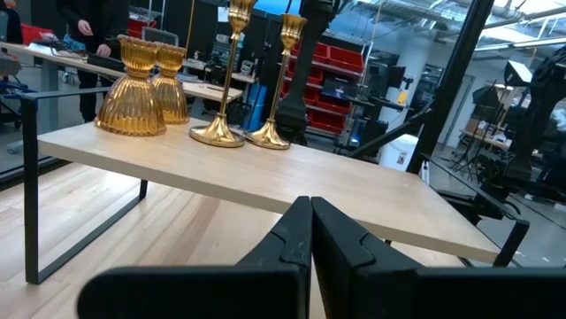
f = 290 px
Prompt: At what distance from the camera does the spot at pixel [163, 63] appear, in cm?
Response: Around 34.9 cm.

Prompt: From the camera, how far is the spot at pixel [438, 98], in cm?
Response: The camera is 70.3 cm from the spot at pixel [438, 98].

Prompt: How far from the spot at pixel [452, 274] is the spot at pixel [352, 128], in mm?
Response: About 4709 mm.

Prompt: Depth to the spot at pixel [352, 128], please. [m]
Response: About 4.591 m.

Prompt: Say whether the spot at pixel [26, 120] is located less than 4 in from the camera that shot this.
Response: no

